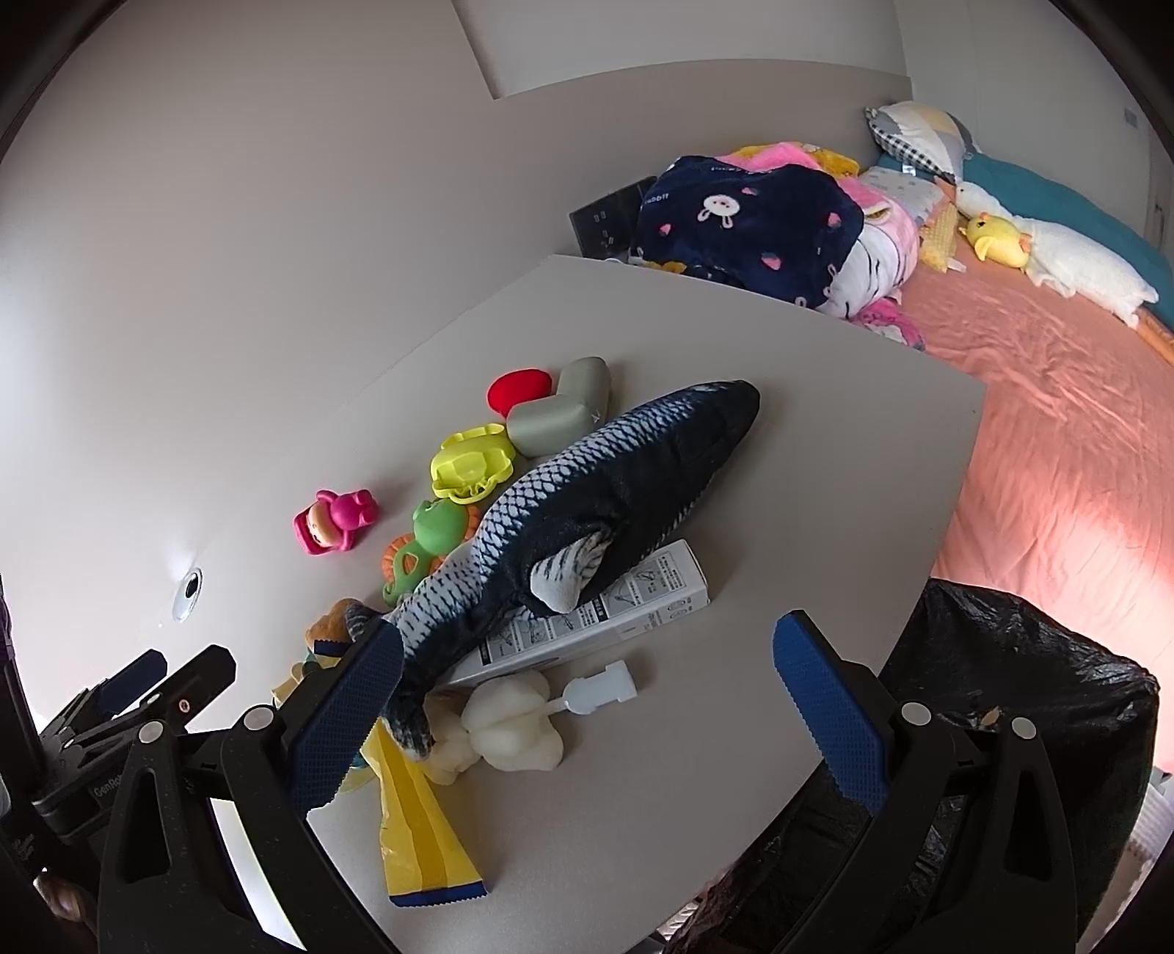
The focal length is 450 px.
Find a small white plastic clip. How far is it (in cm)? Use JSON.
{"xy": [599, 686], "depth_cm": 18.1}
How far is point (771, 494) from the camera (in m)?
0.226
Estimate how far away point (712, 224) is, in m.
0.430
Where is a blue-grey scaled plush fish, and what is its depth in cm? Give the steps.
Location: (587, 500)
Endpoints: (506, 489), (600, 591)
Size in the image = sqrt((600 - 506)^2 + (591 - 489)^2) = 139 px
Real size: about 5.7 cm
Depth = focal length * real size / size in the image = 450 * 5.7 / 139 = 18.5 cm
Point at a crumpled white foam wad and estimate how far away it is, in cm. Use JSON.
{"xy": [513, 726], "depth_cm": 16.7}
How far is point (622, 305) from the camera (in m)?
0.377
